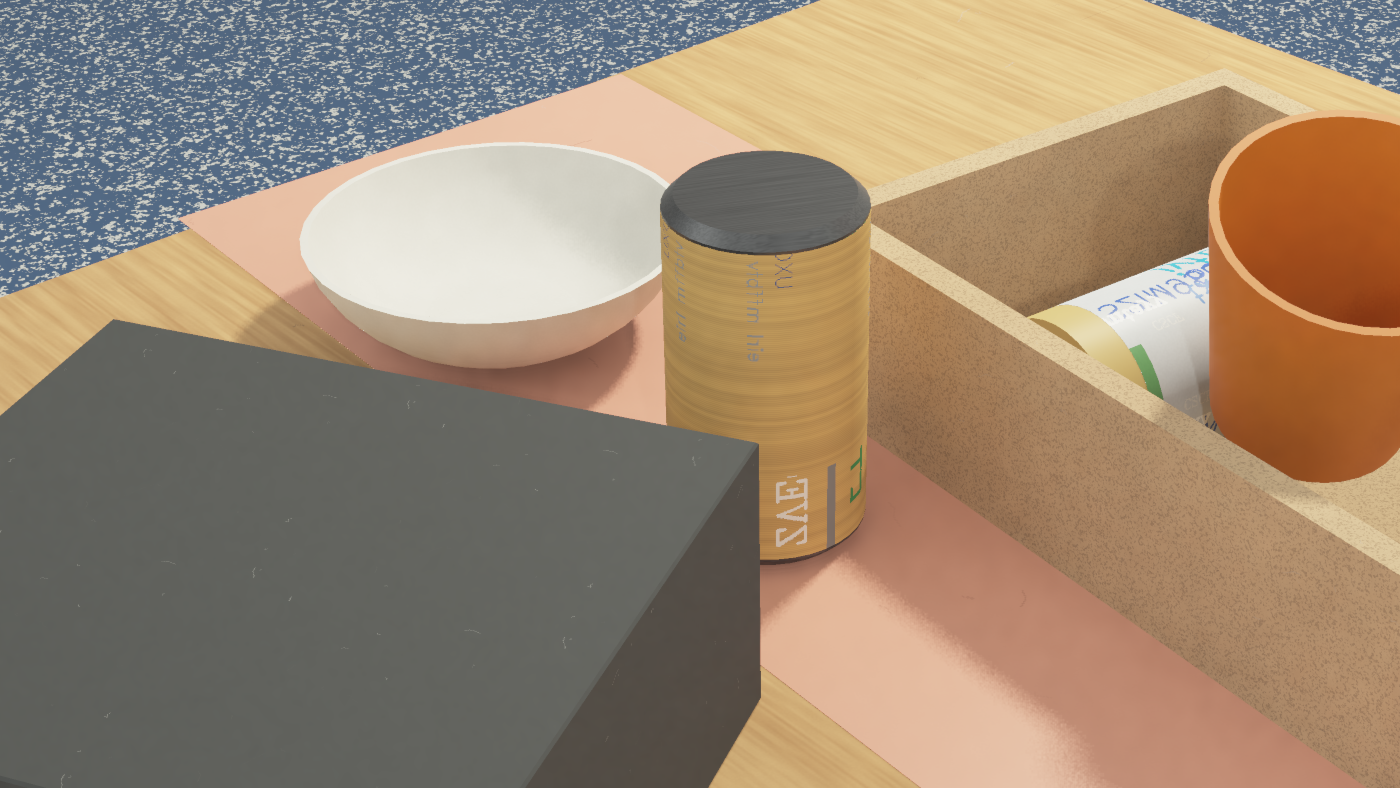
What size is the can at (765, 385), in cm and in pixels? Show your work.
Actual size ≈ 13.3 cm
Opposite edges: (765, 151), (765, 564)
Size in pixels = 564 − 151 = 413 px
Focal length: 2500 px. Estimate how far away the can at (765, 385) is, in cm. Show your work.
Depth = focal length × actual size / size in pixels = 2500 × 13.3 / 413 = 80.5 cm
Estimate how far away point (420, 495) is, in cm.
69.1
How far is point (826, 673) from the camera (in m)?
0.770
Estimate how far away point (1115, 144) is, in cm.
93.3
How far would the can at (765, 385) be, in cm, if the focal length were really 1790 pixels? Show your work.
Depth = focal length × actual size / size in pixels = 1790 × 13.3 / 413 = 57.6 cm
